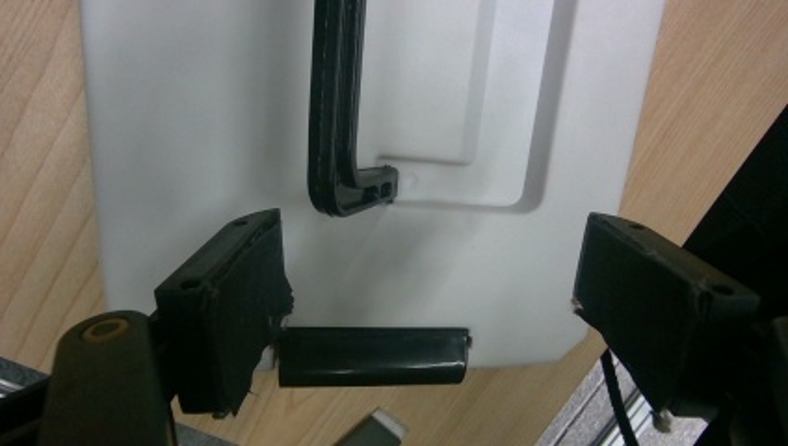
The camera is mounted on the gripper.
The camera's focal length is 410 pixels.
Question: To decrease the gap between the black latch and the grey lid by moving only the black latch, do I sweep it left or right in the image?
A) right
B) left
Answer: B

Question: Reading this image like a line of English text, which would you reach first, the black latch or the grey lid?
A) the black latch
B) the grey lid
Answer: B

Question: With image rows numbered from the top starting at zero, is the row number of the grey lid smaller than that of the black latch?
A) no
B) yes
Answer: B

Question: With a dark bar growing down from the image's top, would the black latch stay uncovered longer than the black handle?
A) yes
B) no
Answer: A

